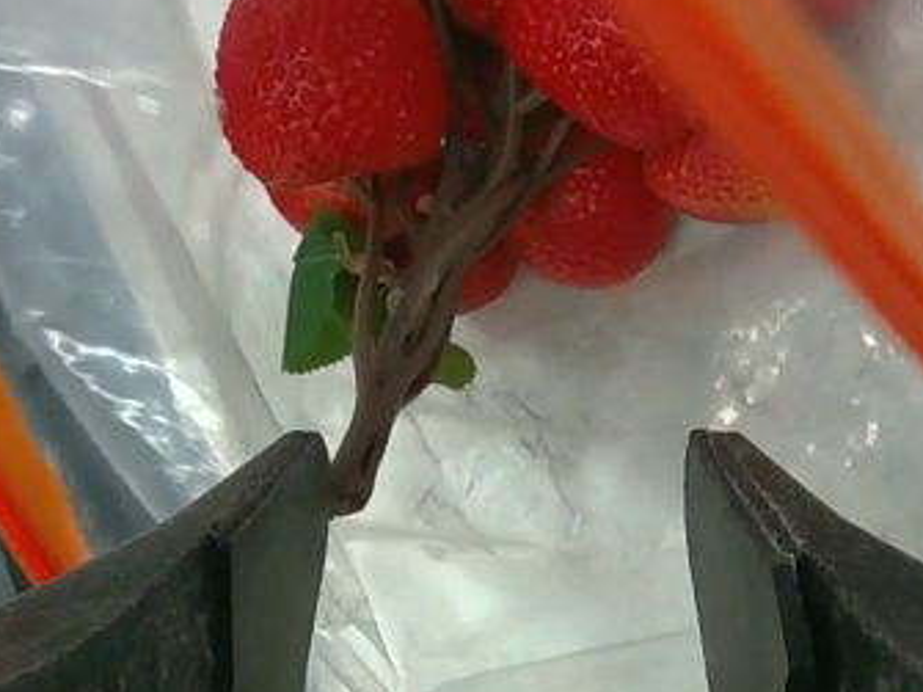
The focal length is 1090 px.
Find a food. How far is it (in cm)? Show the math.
Position in the image: (326, 67)
Edge pixels: (217, 79), (435, 45)
Apparent size = √((435 − 217)² + (79 − 45)²) = 221 px
Actual size ≈ 3.7 cm
Depth = focal length × actual size / apparent size = 1090 × 3.7 / 221 = 18.2 cm
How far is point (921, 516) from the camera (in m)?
0.20
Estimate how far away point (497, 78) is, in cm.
19.7
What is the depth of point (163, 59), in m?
0.38
